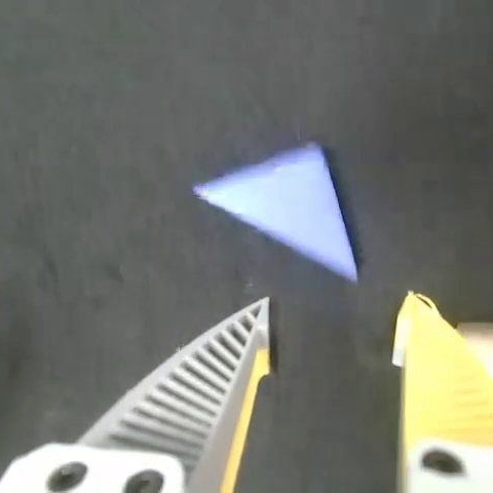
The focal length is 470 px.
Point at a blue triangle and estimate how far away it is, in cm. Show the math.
Position in the image: (282, 210)
Edges: (273, 237), (322, 148)
Size in pixels = √((322 - 273)² + (237 - 148)²) = 102 px
True size ≈ 3.6 cm
Distance from the camera = focal length × true size / size in pixels = 470 × 3.6 / 102 = 16.6 cm
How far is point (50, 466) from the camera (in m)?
0.071
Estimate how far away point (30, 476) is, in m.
0.069
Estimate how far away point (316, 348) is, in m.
0.184
